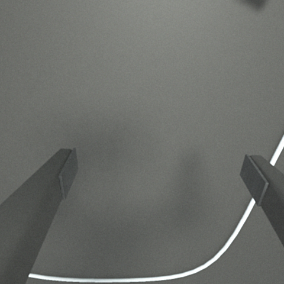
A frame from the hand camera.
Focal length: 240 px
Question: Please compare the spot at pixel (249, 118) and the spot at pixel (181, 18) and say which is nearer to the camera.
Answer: the spot at pixel (181, 18)

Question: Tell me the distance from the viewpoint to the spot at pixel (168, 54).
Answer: about 19.6 cm

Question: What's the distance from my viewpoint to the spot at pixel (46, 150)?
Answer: about 24.3 cm

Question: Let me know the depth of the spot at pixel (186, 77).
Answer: about 20.5 cm

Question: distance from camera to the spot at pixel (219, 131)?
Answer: about 23.1 cm

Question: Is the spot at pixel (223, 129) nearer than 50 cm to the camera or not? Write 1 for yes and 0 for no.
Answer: 1

